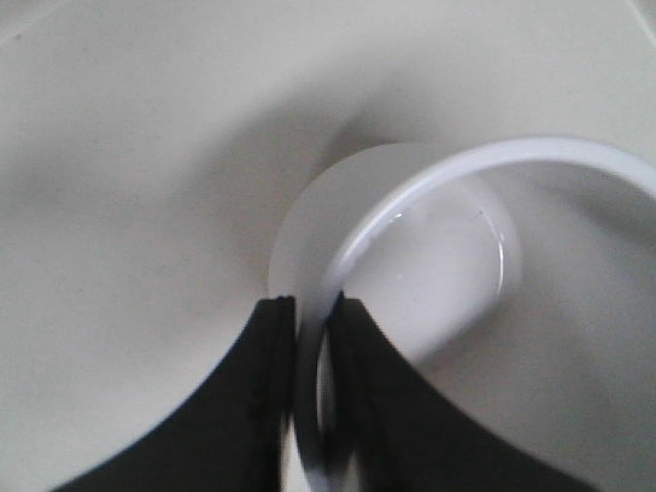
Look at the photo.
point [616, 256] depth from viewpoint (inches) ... 6.2
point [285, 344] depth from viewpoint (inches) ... 4.0
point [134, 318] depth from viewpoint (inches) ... 7.7
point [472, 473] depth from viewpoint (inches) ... 2.6
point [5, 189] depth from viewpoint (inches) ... 7.2
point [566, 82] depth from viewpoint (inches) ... 8.8
